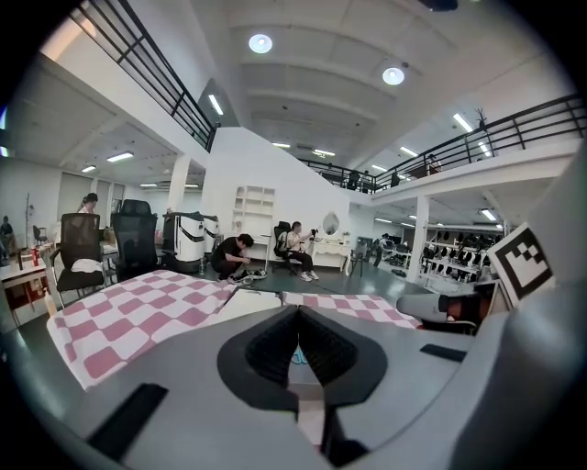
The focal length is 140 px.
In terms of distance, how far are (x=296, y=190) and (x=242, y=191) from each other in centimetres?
130.8

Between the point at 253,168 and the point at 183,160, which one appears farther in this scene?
the point at 253,168

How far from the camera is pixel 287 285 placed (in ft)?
7.551

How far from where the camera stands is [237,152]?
10.149 ft

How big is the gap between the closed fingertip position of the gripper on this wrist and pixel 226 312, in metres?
0.292

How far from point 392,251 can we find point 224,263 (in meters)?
6.683

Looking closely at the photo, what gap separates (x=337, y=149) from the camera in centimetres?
652.7

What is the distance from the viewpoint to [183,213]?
78.67 inches

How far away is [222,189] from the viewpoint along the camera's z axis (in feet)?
10.201

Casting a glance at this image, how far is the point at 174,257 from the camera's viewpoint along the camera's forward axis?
1.895 m

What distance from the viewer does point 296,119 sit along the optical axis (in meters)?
5.007

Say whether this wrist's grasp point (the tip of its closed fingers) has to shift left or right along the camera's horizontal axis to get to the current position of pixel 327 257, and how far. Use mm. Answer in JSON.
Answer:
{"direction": "right", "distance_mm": 830}

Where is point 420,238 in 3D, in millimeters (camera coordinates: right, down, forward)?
(3159, 31, 2820)

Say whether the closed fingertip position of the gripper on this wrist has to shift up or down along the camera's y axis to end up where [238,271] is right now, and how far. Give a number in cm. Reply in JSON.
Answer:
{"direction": "down", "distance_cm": 55.5}

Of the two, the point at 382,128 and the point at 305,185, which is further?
the point at 382,128

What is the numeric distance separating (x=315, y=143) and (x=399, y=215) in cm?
533.5

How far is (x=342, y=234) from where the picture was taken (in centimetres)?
354.8

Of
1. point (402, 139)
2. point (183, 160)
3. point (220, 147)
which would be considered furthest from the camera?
point (402, 139)

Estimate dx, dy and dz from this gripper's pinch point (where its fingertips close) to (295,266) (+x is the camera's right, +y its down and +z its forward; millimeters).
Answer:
(-2, 658, 3162)

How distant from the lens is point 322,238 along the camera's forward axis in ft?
10.910

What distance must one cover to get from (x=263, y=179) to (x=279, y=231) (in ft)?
4.418

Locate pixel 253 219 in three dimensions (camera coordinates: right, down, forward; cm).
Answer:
(-98.8, -40.4, 318.3)

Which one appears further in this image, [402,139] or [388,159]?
[388,159]

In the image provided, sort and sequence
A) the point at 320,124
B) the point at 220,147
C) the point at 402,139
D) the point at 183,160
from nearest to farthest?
the point at 183,160 → the point at 220,147 → the point at 402,139 → the point at 320,124

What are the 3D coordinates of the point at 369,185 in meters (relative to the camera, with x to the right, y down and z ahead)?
(3.005, -2.090, 5.108)

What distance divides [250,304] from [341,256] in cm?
347.6

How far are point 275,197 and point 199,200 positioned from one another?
390.6cm
